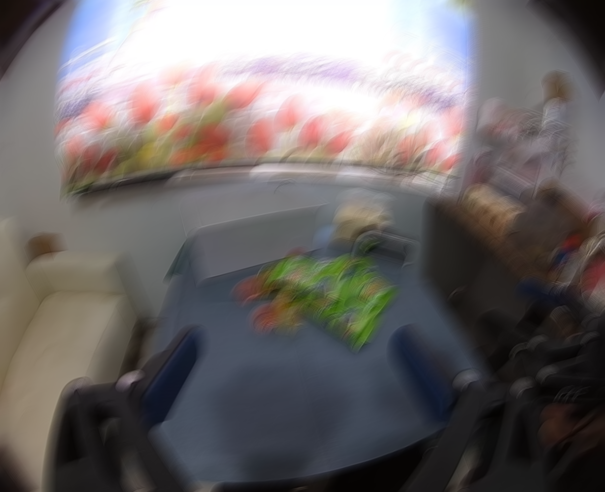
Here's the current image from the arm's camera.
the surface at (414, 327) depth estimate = 0.398 metres
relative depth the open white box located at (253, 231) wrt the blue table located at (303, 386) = 0.157 metres
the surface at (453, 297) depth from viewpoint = 1.239 metres
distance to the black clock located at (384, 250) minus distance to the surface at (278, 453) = 0.326 metres
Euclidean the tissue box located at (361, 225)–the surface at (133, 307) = 0.958 metres
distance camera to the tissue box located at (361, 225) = 0.582 metres
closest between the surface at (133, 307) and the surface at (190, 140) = the surface at (190, 140)
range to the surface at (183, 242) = 0.753 metres
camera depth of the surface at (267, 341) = 0.360 metres
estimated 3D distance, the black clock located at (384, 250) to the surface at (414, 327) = 0.212 metres
